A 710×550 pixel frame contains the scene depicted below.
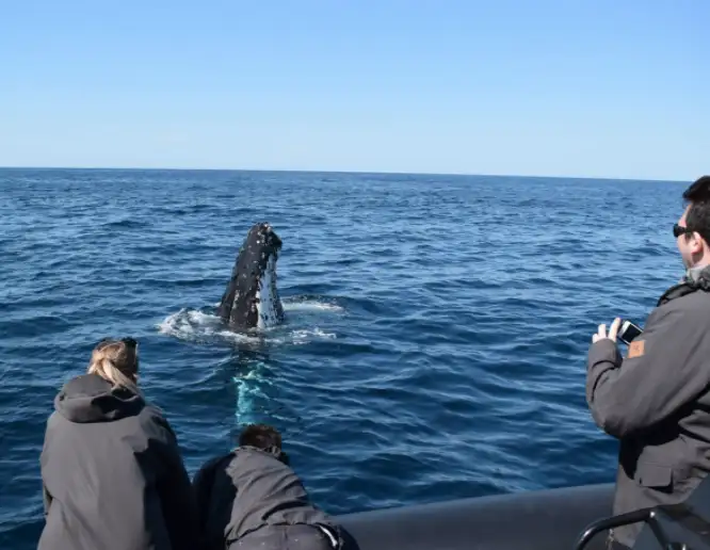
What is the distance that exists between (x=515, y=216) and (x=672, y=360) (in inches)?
2000

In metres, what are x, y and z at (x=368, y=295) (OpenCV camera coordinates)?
(0.35, 0.54, 20.27)

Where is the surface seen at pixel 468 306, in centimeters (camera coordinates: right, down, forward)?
(287, 79, 1973)

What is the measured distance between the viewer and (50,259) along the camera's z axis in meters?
26.0

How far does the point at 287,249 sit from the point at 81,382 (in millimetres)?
25397

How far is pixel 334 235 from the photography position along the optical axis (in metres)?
36.3

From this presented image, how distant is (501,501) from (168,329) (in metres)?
11.2

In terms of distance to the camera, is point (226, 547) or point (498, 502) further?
point (498, 502)

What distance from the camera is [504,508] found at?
219 inches

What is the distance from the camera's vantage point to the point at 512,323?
17.7 meters

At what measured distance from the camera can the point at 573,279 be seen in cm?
2500

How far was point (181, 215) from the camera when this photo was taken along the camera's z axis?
4606 cm

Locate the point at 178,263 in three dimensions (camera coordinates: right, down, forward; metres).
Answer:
(-5.83, -0.37, 25.84)

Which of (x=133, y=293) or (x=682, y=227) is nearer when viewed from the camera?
(x=682, y=227)

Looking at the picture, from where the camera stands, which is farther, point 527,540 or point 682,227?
point 527,540

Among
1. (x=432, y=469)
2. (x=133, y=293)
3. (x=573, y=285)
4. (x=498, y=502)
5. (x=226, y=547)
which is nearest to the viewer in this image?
(x=226, y=547)

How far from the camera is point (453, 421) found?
1114cm

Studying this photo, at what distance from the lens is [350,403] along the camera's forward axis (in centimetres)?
1172

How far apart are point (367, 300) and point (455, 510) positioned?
14.0 meters

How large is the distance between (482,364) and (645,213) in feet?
168

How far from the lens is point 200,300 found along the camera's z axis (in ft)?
63.4

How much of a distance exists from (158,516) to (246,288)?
431 inches

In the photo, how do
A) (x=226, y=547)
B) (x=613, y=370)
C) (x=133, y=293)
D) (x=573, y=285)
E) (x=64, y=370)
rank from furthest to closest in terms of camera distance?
(x=573, y=285) > (x=133, y=293) > (x=64, y=370) > (x=226, y=547) > (x=613, y=370)
